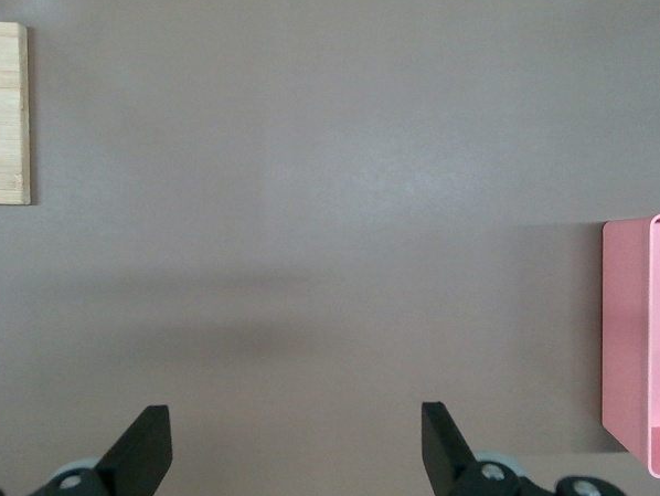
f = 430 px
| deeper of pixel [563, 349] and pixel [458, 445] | Pixel [563, 349]. |
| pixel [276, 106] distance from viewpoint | 583mm. |
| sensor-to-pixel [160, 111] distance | 582mm. |
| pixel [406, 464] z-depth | 614mm. |
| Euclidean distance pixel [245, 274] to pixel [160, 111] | 252mm. |
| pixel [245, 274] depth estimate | 596mm. |
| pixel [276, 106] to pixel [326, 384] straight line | 394mm. |
